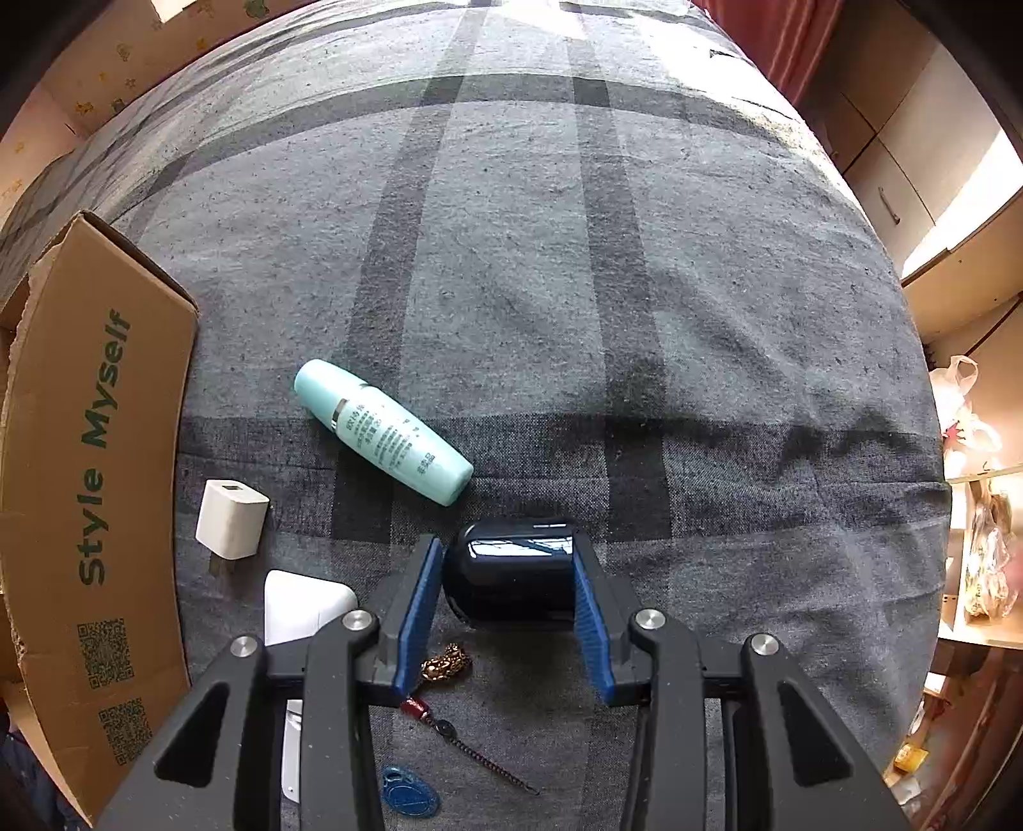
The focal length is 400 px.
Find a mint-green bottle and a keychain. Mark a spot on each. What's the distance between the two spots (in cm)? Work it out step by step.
Mint-green bottle: pixel (384, 432), depth ≈ 14.2 cm
Keychain: pixel (448, 665), depth ≈ 14.2 cm
Difference across the image ≈ 9.8 cm
Depth difference = 14.2 - 14.2 = 0.0 cm
Total distance = √(difference across the image² + depth difference²) = √(9.8² + 0.0²) = 9.8 cm
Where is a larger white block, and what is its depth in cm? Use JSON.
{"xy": [307, 608], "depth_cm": 14.1}
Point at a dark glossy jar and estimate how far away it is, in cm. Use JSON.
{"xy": [512, 569], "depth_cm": 11.0}
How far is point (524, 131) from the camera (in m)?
0.20
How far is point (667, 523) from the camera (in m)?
0.15
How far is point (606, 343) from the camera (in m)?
0.16
